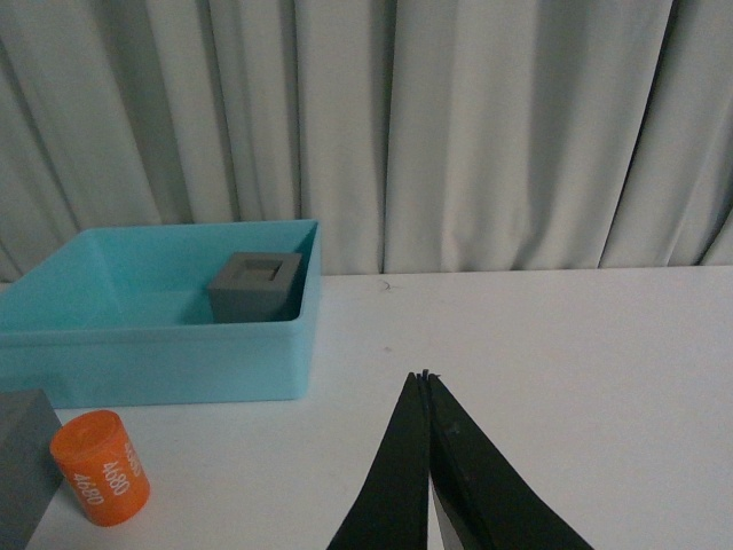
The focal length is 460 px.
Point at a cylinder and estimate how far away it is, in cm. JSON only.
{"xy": [101, 469], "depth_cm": 32.7}
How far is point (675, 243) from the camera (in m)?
0.669
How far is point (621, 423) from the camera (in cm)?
43.7
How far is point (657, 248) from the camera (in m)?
0.675
